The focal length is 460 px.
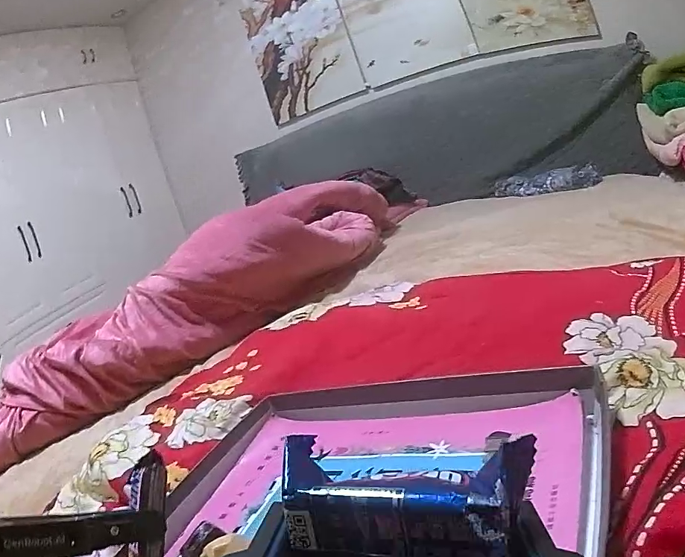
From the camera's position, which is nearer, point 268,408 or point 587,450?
point 587,450

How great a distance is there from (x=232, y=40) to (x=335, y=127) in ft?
3.39

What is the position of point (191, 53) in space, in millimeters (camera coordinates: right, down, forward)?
(-1054, -1594, 2767)

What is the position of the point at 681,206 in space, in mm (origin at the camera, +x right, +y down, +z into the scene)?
(732, -212, 815)

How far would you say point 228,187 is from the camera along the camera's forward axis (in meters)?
2.86

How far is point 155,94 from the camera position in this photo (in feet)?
9.73

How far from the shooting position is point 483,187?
78.02 inches

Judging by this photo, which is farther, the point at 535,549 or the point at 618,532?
the point at 618,532

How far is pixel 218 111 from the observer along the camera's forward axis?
2.78 metres

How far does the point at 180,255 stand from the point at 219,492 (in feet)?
2.18

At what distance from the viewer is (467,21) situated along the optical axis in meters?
2.01

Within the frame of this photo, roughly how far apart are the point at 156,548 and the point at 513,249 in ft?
2.56

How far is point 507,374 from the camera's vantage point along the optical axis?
0.31 m

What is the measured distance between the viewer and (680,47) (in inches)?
57.56

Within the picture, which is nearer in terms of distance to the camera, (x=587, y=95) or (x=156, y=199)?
(x=587, y=95)

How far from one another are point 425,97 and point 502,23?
0.56 m

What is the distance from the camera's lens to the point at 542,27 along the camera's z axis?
185.2 centimetres

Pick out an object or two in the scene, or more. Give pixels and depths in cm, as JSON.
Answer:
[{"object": "pink quilt", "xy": [216, 289], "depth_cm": 87.0}, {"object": "dark blue snack pack", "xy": [410, 528], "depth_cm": 8.4}]
